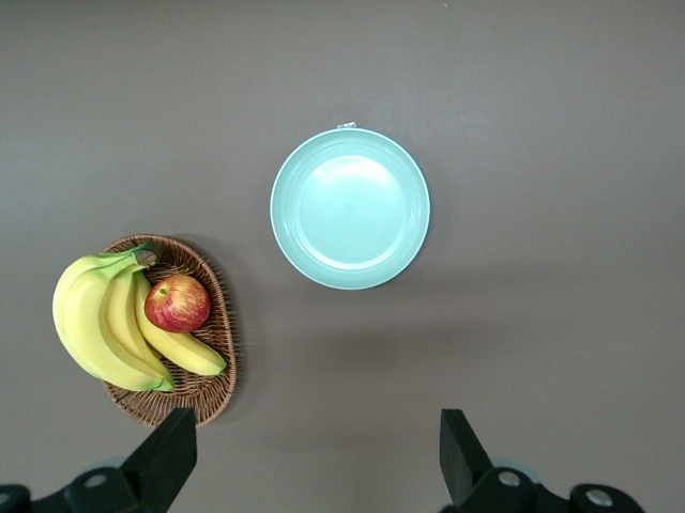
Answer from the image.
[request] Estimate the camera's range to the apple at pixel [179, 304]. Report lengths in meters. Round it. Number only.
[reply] 0.51
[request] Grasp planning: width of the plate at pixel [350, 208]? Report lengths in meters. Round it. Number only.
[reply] 0.20
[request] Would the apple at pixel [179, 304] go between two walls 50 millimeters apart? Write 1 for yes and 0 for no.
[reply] 0
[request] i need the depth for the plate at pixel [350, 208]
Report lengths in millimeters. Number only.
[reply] 529
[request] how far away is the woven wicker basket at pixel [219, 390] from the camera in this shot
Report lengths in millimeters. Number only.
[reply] 572
